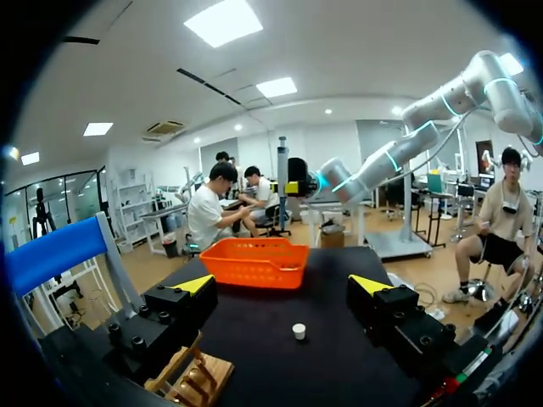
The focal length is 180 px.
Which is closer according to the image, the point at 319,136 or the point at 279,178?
the point at 279,178

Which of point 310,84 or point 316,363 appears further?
point 310,84

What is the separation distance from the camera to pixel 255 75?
2098mm

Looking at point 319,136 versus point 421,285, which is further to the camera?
point 319,136

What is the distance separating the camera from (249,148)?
17.927 ft

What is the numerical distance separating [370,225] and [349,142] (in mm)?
2803

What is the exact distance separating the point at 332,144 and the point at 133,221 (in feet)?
18.70

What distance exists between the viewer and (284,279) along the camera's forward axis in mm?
413

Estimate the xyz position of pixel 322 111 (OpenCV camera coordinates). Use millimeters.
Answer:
(1035, -2423, 3785)

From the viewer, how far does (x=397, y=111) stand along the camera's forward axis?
3310 mm

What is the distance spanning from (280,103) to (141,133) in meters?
3.30

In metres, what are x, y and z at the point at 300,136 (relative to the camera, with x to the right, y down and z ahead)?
(0.605, -2.172, 4.892)

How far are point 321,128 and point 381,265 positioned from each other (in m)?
5.07

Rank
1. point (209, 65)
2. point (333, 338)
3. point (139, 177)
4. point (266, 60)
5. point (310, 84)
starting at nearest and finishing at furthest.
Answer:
point (333, 338)
point (209, 65)
point (266, 60)
point (310, 84)
point (139, 177)

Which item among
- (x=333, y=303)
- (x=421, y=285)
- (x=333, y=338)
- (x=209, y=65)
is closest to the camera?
(x=333, y=338)

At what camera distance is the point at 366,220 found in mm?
3460

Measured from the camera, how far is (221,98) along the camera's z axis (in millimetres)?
2719

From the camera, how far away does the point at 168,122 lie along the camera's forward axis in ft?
9.86

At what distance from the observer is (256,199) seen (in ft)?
9.38

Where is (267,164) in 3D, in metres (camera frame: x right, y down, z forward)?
(-0.375, -1.441, 5.410)

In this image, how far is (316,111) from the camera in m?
3.78

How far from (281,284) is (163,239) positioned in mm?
2961

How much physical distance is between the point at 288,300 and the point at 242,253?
256 mm
